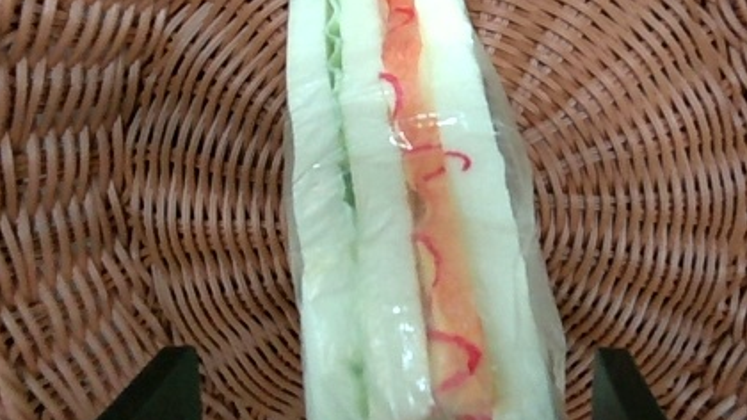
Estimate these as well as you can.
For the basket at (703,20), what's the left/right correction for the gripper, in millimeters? right: 95 mm
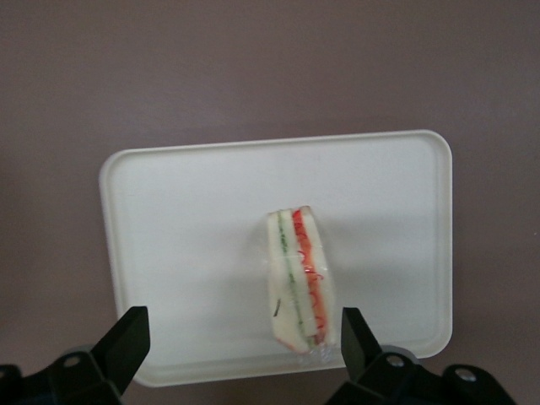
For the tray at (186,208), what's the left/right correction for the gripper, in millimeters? left: 80 mm
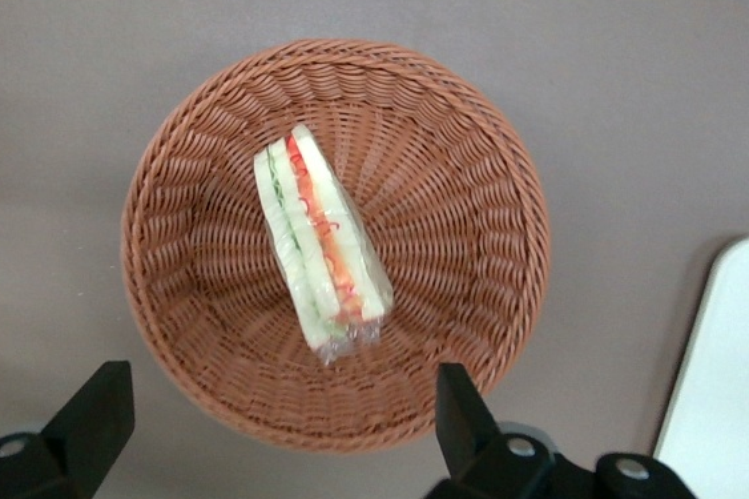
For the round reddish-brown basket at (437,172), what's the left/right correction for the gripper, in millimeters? right: 95 mm
